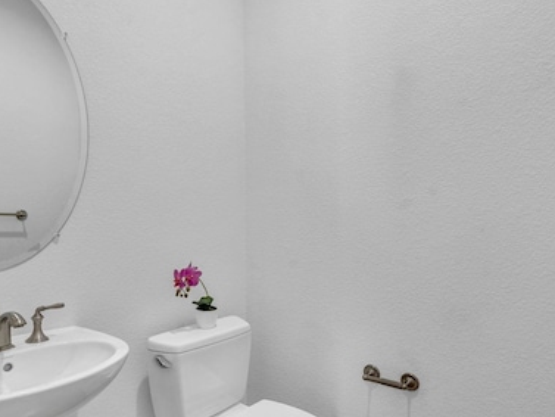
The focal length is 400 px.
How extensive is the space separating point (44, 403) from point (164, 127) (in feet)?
3.40

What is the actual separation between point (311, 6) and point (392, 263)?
1072mm

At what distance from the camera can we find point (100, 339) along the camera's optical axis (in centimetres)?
107

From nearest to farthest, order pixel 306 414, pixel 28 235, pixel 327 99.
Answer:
1. pixel 28 235
2. pixel 306 414
3. pixel 327 99

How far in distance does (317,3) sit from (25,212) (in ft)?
4.38

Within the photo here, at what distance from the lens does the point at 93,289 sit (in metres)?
1.26

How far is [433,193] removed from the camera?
1.37 m

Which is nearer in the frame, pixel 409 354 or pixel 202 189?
pixel 409 354

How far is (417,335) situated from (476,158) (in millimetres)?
611

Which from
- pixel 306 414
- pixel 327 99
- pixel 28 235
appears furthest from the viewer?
pixel 327 99

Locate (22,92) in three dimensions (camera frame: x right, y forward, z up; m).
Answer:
(-0.76, 1.15, 0.34)

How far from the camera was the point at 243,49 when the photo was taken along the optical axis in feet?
6.21

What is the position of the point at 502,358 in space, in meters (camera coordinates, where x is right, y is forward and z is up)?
(0.68, 1.23, -0.46)

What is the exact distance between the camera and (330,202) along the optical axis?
1.59 meters

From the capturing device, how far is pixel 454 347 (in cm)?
131

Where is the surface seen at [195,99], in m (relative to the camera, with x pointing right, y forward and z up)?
(-0.35, 1.65, 0.44)

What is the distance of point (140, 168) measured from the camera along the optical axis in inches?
56.3

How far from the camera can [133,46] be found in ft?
4.73

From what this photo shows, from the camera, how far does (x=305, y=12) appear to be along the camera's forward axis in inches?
66.8

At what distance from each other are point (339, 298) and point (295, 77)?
929 mm

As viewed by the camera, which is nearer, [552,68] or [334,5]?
[552,68]

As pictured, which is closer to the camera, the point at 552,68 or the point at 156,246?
the point at 552,68

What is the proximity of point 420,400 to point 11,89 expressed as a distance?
64.3 inches
